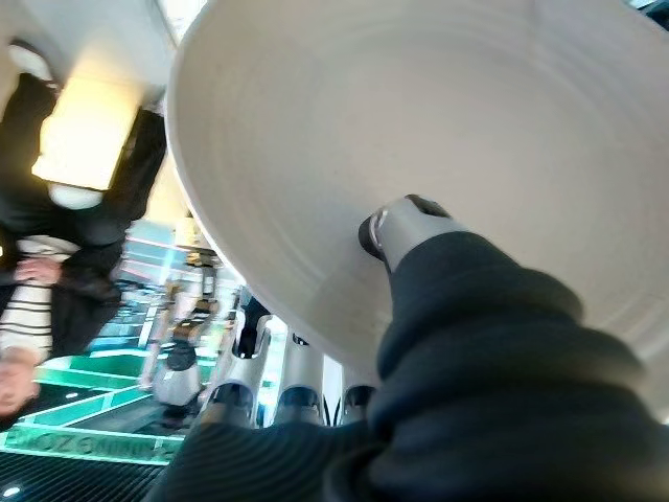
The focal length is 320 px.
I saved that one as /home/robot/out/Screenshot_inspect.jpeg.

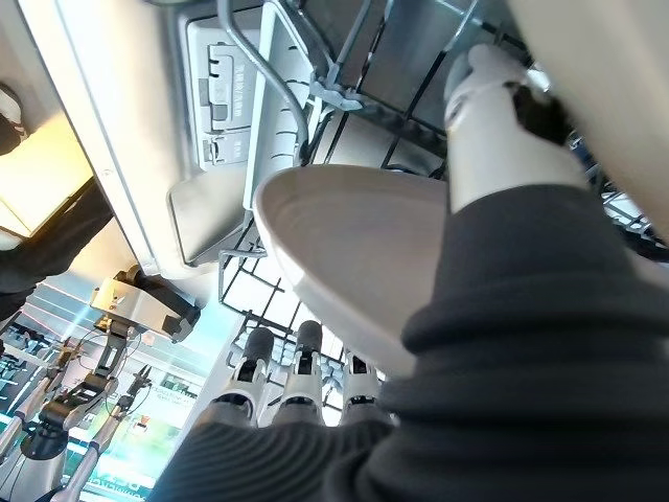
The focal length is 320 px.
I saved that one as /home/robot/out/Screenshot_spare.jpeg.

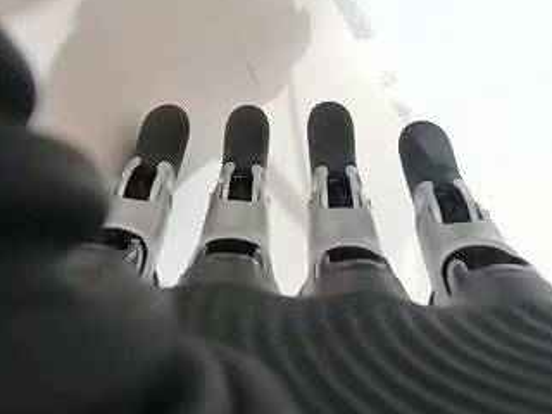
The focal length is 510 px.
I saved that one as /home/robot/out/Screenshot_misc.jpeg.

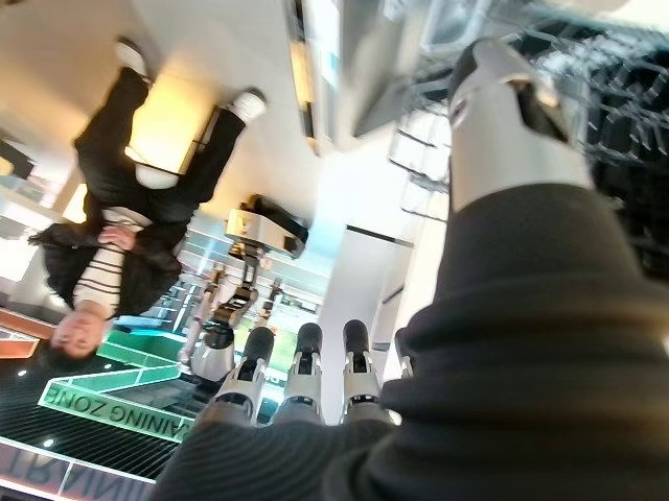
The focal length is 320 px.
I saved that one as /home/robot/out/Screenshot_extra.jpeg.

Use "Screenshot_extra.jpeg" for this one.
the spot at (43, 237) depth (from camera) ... 4.0 feet
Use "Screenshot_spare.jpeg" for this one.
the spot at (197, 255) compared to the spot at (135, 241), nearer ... the spot at (135, 241)
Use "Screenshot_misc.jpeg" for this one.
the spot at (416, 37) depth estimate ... 1.9 feet
